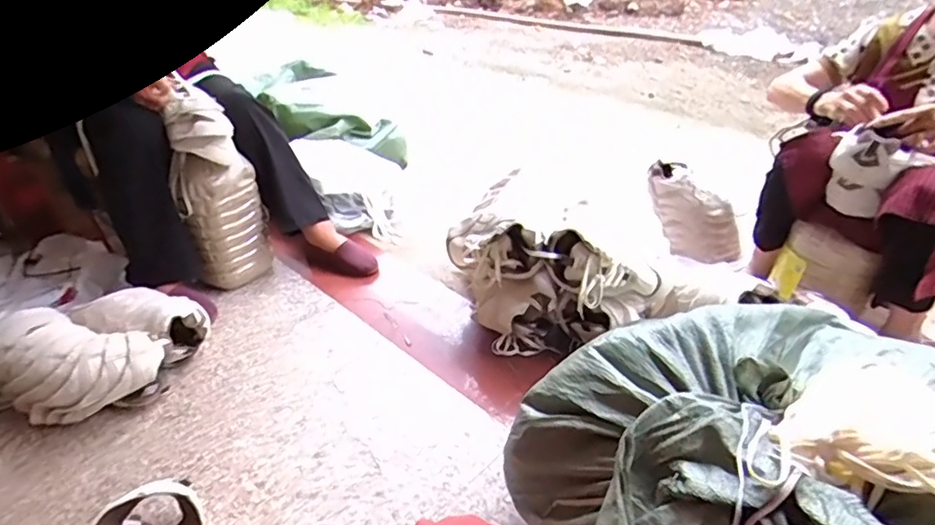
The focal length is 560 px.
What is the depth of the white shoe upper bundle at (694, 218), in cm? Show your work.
Edges: (680, 162), (709, 263)
Actual span: about 29.8 cm
Span in the image = sqrt((709 - 680)^2 + (263 - 162)^2) = 105 px
Depth = focal length * actual span / span in the image = 560 * 29.8 / 105 = 158.9 cm
